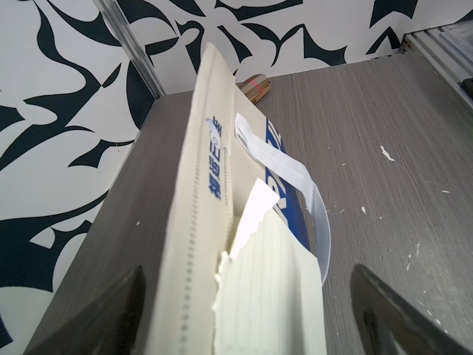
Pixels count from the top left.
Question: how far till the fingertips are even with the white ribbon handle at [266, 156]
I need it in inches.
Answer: 3.2

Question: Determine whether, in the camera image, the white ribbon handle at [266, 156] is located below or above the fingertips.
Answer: above

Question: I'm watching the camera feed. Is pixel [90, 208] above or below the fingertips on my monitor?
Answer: above

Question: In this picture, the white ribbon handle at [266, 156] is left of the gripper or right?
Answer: right

